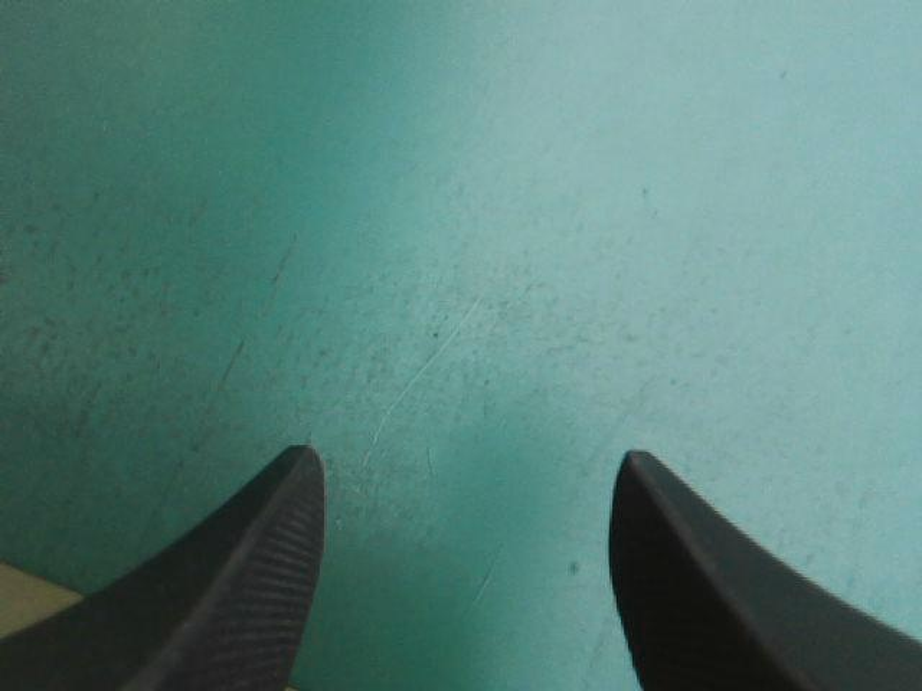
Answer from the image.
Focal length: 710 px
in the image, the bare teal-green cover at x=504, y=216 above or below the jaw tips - above
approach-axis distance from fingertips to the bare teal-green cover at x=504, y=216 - 0.22 meters
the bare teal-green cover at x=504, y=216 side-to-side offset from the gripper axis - 0.02 meters to the right
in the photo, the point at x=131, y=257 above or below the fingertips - above
